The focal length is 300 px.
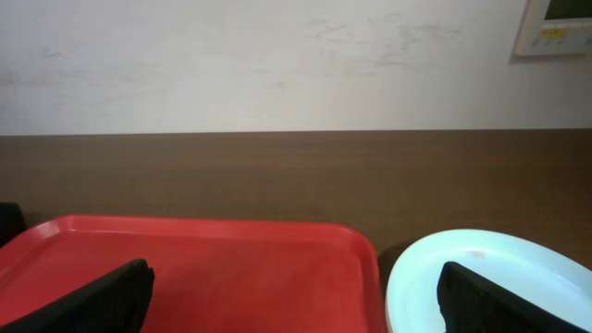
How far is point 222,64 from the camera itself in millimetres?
568

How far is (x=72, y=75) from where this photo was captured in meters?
0.605

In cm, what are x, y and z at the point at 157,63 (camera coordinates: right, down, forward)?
(-26.3, -19.8, 57.8)

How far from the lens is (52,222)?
1.229 feet

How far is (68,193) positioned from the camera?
1.502ft

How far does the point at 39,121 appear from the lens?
666 millimetres

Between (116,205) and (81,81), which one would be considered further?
(81,81)

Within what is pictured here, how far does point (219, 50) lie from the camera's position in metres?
0.556

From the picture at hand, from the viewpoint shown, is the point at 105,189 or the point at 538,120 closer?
the point at 105,189

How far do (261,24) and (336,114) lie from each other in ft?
0.712

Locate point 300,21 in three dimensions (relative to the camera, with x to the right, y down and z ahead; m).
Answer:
(0.012, -0.250, 0.520)

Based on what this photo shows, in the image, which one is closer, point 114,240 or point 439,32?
point 114,240

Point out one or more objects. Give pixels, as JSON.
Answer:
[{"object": "top plate", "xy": [489, 277]}]

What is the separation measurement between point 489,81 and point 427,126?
0.427 feet

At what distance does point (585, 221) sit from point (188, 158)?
1.888ft

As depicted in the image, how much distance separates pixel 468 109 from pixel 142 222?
0.593 meters

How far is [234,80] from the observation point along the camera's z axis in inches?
22.95

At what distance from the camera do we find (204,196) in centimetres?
43.4
